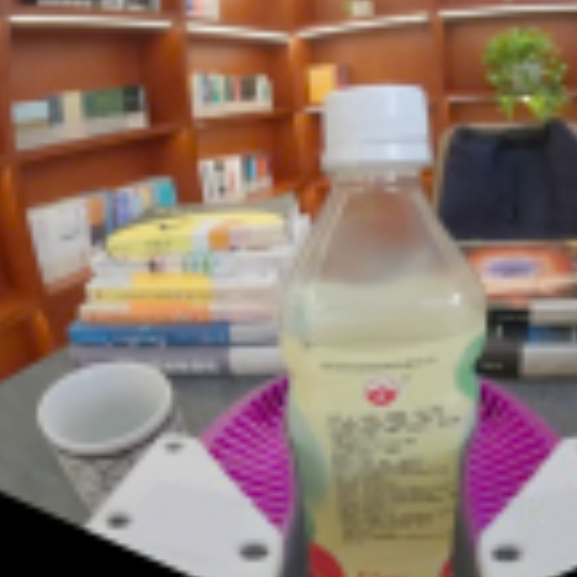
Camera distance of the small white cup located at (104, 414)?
0.25 m
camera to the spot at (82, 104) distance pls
1.48 m
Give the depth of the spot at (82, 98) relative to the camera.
1.47 m
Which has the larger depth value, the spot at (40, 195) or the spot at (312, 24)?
the spot at (312, 24)
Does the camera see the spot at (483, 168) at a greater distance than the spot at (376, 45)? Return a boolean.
false
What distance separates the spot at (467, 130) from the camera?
0.93 m
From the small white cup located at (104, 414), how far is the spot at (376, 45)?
2.52 m
